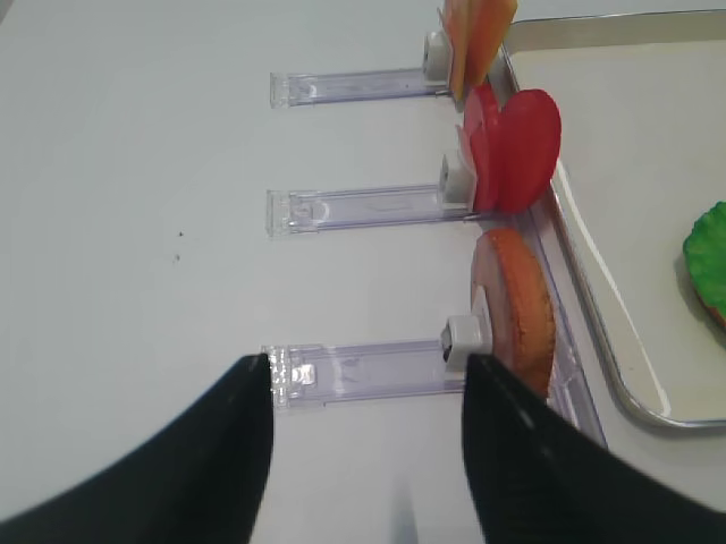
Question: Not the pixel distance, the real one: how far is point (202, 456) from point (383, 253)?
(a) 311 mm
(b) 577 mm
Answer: (a)

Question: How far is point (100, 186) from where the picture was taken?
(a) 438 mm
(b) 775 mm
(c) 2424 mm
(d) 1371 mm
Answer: (a)

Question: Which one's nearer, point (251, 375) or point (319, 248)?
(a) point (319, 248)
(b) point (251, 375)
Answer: (b)

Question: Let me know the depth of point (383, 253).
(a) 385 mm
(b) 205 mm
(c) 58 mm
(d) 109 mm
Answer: (a)

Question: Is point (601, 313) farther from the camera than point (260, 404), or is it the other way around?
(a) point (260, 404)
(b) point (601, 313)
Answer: (b)

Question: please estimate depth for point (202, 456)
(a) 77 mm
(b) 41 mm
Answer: (a)

